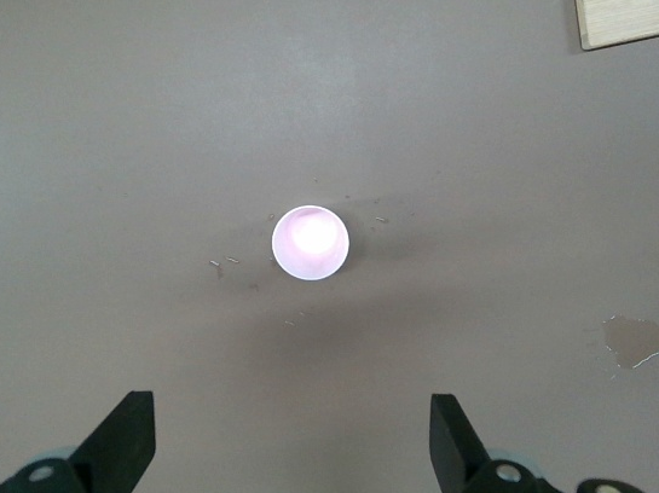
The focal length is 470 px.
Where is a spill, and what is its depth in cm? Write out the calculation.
Location: (636, 342)
Opposite edges: (635, 367), (644, 320)
Apparent size = √((644 - 635)² + (367 - 320)²) = 48 px
Physical size ≈ 6.1 cm
Depth = focal length · physical size / apparent size = 470 · 6.1 / 48 = 59.7 cm
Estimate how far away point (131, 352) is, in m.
0.58
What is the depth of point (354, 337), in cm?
57.4
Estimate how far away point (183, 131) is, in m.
0.54
